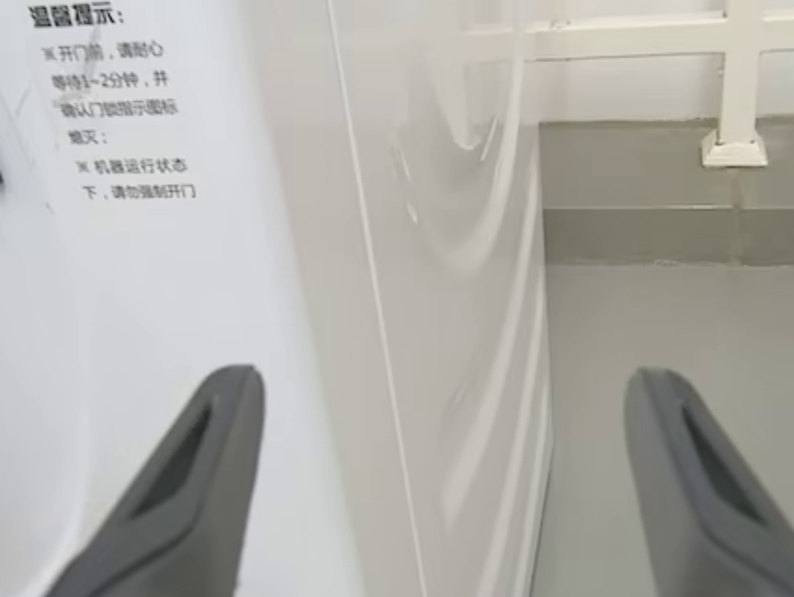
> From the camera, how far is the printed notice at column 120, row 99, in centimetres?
20.4 centimetres
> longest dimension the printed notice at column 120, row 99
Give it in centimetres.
4.6 centimetres
